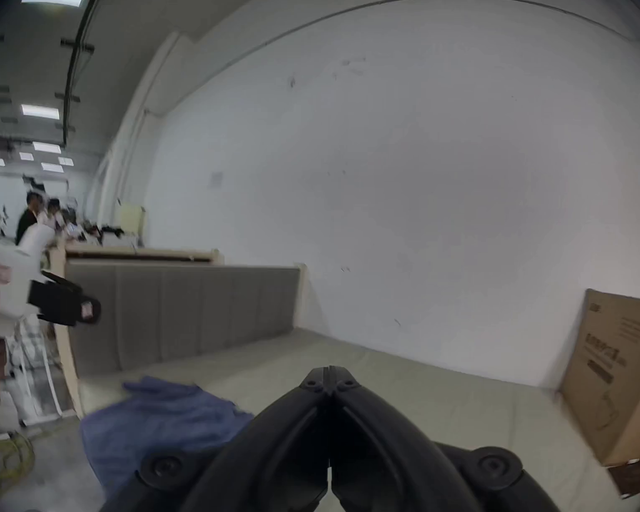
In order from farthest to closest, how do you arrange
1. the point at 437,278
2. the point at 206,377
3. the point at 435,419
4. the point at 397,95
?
the point at 397,95 → the point at 437,278 → the point at 206,377 → the point at 435,419

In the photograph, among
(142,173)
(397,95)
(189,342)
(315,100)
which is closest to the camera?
(189,342)

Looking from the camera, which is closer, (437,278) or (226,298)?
(226,298)

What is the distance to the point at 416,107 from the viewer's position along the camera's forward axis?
109.6 centimetres

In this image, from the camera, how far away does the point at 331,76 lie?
1412mm

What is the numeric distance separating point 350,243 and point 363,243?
74mm

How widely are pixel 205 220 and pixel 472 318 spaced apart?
2.180 metres

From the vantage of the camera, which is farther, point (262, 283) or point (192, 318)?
point (262, 283)

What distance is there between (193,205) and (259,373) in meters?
2.042

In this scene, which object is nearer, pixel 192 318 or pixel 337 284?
pixel 192 318

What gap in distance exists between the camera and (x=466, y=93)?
3.082 feet

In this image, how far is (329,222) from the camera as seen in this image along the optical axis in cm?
133.4

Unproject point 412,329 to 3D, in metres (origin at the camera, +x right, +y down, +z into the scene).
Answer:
(0.449, 0.352, 1.049)

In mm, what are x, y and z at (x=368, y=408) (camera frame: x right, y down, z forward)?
(17, 53, 70)

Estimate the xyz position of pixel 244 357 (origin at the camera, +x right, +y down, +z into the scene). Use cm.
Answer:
(-30.5, 40.3, 85.9)

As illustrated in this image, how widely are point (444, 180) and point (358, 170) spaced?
473 millimetres

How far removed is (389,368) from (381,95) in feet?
4.928

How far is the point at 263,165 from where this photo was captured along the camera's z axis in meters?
1.663

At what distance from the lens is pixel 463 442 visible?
1.398 feet

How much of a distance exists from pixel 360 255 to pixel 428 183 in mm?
507

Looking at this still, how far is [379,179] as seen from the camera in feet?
3.917

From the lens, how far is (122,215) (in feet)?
9.348

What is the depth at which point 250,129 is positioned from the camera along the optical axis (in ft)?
5.908
